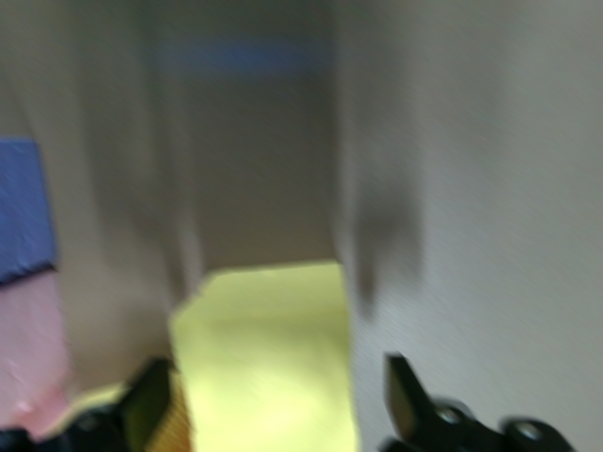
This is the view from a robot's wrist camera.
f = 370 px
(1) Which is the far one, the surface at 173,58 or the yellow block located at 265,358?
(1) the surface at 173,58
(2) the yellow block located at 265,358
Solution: (1)
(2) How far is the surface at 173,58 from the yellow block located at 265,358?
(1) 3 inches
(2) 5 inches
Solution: (2)
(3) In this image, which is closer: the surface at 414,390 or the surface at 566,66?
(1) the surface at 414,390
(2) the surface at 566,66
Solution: (1)
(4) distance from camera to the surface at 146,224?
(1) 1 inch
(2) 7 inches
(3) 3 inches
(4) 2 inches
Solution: (2)
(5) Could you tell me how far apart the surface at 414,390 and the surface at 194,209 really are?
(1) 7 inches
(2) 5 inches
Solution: (2)
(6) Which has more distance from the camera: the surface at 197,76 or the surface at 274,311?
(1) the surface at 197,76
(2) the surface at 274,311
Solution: (1)
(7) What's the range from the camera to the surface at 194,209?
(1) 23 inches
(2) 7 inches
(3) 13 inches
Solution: (2)
